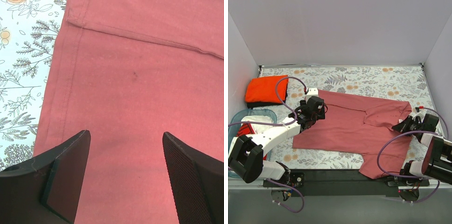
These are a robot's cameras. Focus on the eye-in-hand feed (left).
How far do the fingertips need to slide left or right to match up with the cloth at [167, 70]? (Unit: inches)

right: 2.2

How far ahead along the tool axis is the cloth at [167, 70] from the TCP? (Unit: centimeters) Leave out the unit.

12.4

